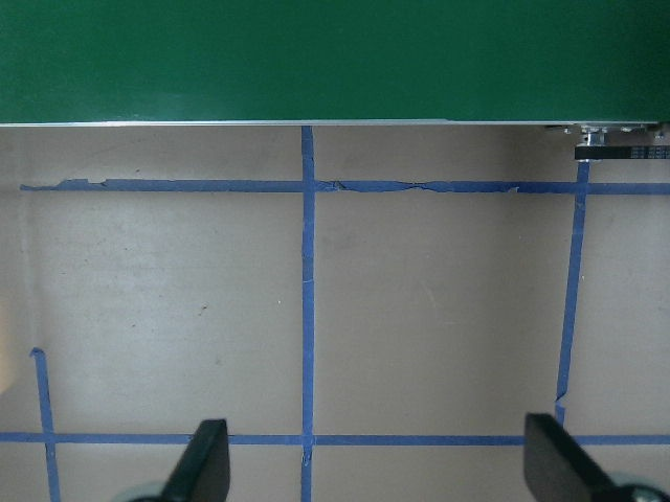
Prompt: What's the depth of the spot at <527, 383> in this frame? (in m)
Response: 0.456 meters

Prompt: How far apart are the spot at <461, 134> and the spot at <577, 174> in real space, point to point? (in m)
Response: 0.108 meters

Prompt: what is distance between the spot at <534, 165> and the spot at <629, 479>
(in m)
Response: 0.323 meters

